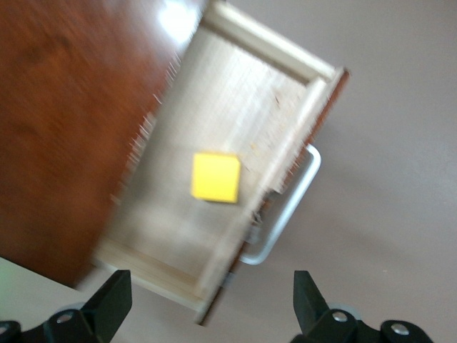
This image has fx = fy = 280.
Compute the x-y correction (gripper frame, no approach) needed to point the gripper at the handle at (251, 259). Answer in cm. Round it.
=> right: 4; down: 6
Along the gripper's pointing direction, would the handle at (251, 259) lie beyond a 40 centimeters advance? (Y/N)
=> N.
